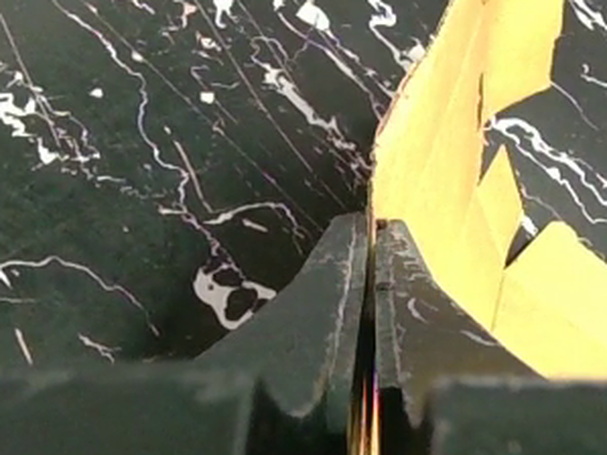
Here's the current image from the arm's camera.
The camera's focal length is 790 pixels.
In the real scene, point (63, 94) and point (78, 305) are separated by 9.2 cm, point to point.
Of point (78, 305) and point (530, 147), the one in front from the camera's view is point (78, 305).
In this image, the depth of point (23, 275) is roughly 31.2 cm.
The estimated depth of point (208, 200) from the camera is 34.9 cm.
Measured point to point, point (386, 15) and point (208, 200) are 15.5 cm apart.
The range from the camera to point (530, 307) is 38.0 cm.
